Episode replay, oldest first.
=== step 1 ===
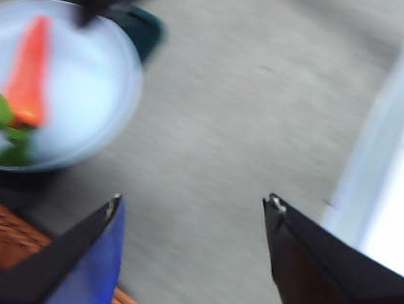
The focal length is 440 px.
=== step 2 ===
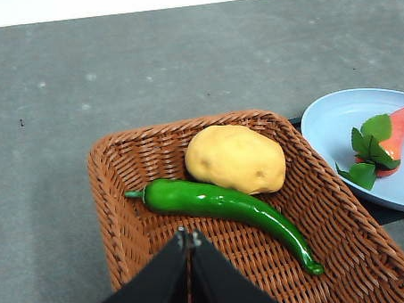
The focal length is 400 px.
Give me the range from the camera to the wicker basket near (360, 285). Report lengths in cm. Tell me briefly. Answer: The depth is 29.9 cm.
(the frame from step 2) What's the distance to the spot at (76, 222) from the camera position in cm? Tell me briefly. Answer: It's roughly 37.3 cm from the lens.
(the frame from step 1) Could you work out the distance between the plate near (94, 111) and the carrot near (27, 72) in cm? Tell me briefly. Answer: About 7.4 cm, straight-line.
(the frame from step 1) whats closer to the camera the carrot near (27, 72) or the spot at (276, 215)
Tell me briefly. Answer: Looks like the spot at (276, 215).
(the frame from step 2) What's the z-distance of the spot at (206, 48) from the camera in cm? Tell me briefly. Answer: About 65.0 cm from the camera.
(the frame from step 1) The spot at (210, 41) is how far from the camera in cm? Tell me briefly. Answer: Depth: 50.9 cm.
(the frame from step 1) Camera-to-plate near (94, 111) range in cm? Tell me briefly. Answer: Close to 44.9 cm.
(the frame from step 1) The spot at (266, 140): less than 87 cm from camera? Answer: yes
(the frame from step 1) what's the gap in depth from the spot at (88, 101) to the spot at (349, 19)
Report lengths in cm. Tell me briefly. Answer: The spot at (349, 19) is 9.0 cm farther back.
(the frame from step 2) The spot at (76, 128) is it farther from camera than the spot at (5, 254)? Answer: yes
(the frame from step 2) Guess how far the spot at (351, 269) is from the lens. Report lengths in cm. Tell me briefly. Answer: 30.6 cm or so.
